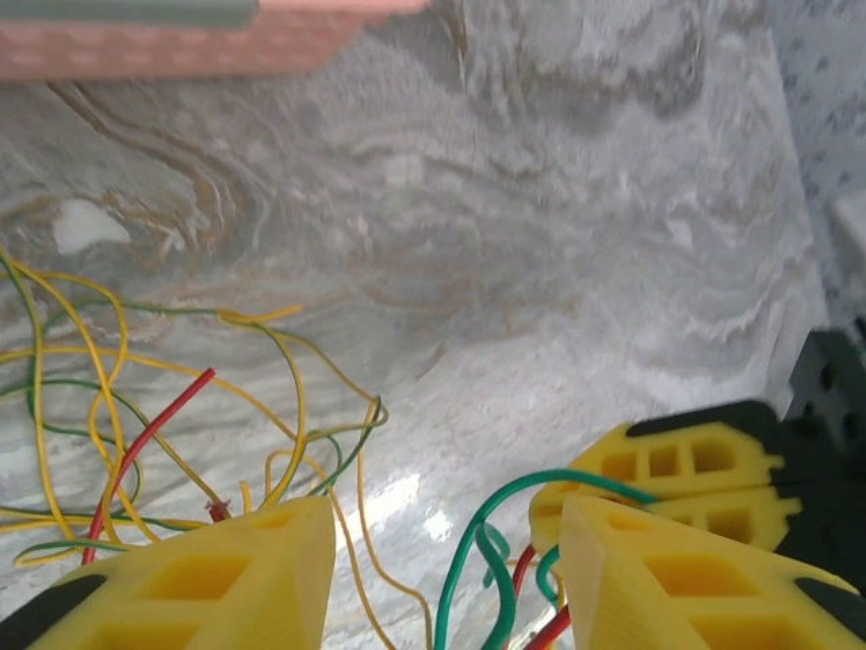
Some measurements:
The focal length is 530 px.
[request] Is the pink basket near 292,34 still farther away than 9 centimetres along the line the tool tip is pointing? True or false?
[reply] True
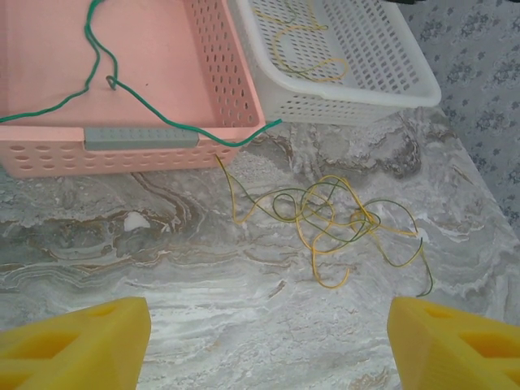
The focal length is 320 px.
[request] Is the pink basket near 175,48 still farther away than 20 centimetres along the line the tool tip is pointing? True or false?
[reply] True
